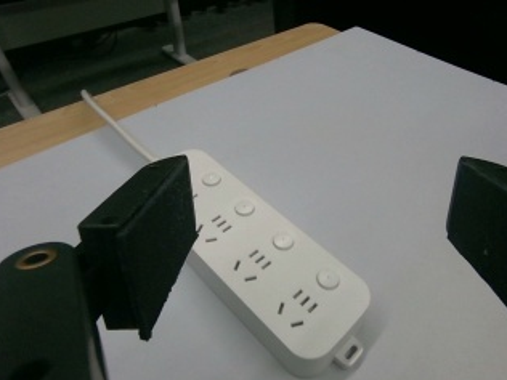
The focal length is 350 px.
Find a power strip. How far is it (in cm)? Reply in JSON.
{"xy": [292, 292], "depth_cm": 22.2}
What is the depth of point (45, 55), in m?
1.792
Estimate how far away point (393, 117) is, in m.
0.428
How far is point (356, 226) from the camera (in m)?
0.305
